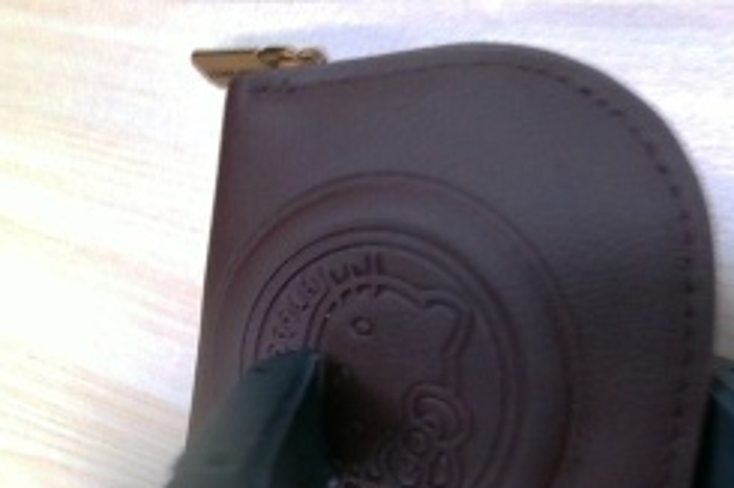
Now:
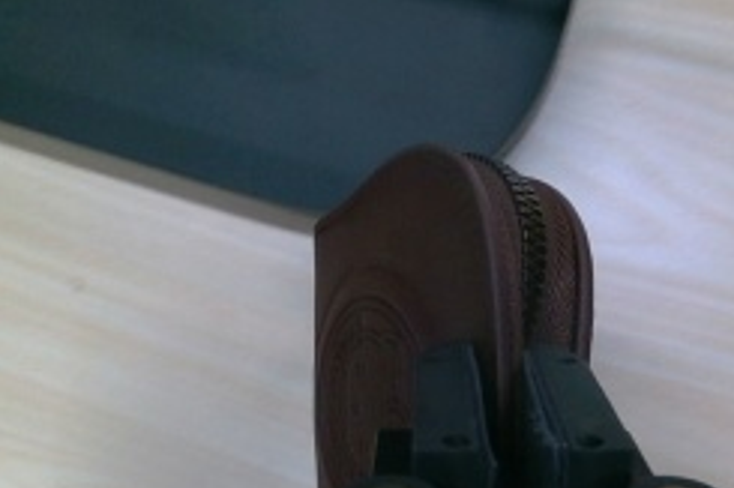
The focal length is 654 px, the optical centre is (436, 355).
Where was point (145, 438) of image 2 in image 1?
[57, 376]
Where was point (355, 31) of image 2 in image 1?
out of view
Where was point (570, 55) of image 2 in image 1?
out of view
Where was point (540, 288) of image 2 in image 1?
moved
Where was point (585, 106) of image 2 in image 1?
out of view
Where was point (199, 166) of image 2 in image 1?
out of view
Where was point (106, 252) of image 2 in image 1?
out of view
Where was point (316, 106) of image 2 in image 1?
out of view
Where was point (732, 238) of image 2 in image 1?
out of view
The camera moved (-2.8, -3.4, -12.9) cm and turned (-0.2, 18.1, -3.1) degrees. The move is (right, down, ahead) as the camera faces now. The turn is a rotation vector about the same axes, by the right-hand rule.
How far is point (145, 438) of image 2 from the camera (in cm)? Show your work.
Same point in image 1: (57, 376)
Lens distortion: small
Corrected for the turn = (57, 376) rotated by (0.2, -18.1, 3.1) degrees = (-296, 346)
Shift in x = -296 − 145 = -441 px
Pixels from centre = -296 − 436 = -732 px
Depth = (focal length × move right − pixels from centre × move ahead) ÷ shift = (654 × (-2.8) − (-732) × (-12.9)) ÷ (-441) = (-1831.2 − 9442.8) ÷ (-441) = -11274 ÷ (-441) = 25.6 cm
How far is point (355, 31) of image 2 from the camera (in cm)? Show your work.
Same point in image 1: out of view, so can't triangulate
Depth by eye ≈ 23.5 cm
